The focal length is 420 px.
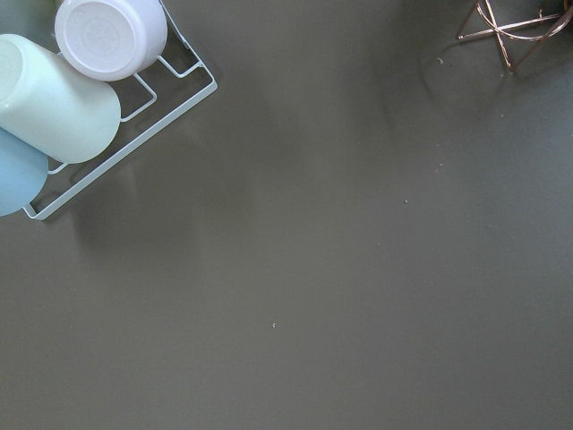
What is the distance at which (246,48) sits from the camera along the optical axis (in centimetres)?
43.1

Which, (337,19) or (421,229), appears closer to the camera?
(421,229)

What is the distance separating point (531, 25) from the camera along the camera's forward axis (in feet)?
1.362

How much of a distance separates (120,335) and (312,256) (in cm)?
20.0

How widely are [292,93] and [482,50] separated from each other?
0.194 metres

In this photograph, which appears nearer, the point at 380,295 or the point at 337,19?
the point at 380,295

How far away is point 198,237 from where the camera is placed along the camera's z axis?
41.0 centimetres

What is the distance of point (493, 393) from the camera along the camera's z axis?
1.230 feet

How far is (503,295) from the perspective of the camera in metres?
0.385

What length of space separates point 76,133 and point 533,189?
1.315 ft

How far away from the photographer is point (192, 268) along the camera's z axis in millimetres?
407

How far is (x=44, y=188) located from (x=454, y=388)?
443mm

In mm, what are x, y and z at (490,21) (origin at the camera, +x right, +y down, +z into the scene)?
(205, -197, 419)

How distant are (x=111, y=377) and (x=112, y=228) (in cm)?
14.3

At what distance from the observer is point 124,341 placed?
401mm

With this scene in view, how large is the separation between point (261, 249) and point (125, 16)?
0.739ft

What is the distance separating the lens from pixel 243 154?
0.417 metres

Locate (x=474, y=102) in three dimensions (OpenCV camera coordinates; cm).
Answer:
(18.4, -11.3, 40.9)

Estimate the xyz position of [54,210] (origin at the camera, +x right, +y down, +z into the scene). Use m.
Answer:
(-0.236, -0.007, 0.421)

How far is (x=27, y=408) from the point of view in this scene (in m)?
0.399
